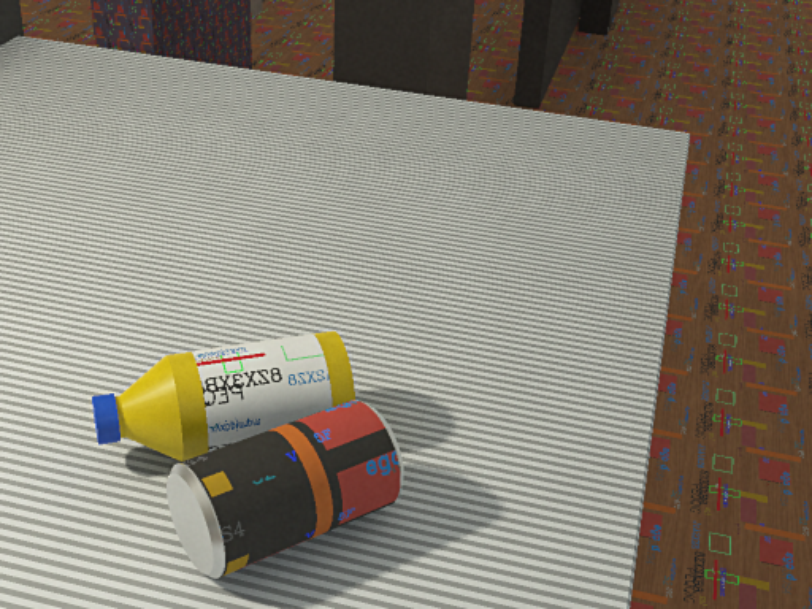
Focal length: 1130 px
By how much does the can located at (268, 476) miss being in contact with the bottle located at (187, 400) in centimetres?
approx. 0.9 cm
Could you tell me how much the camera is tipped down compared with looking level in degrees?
approx. 32°
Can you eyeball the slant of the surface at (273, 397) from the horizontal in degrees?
approx. 58°
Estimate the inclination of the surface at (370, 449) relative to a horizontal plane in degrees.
approx. 42°
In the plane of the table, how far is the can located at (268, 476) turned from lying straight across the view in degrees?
approx. 35°
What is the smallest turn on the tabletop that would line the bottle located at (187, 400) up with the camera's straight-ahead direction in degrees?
approx. 69°
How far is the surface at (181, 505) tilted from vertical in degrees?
approx. 0°
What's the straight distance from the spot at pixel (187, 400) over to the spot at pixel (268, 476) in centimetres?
approx. 9.1 cm
